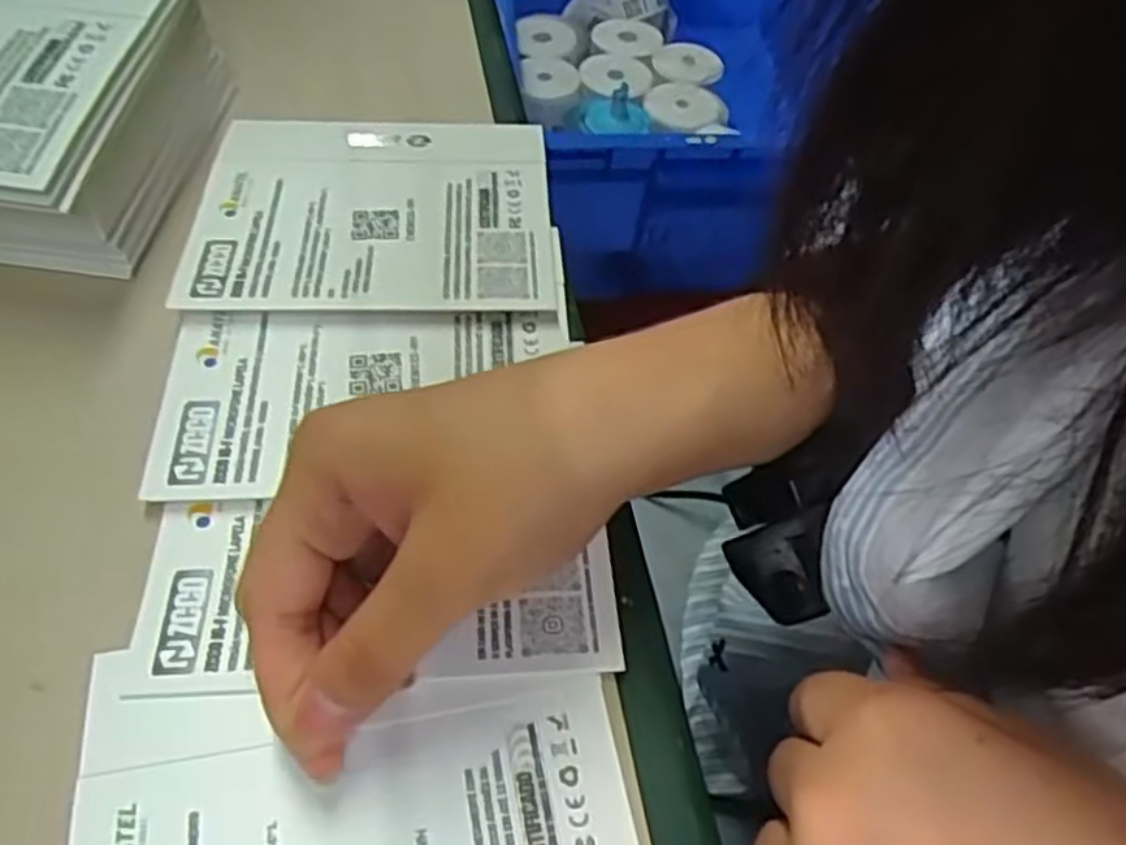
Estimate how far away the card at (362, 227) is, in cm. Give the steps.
Edge pixels: (191, 227), (551, 227)
Actual size ≈ 12.7 cm
Size in pixels = 551 - 191 = 360 px
Focal length ≈ 900 px
Distance from the camera = focal length × actual size / size in pixels = 900 × 12.7 / 360 = 31.8 cm
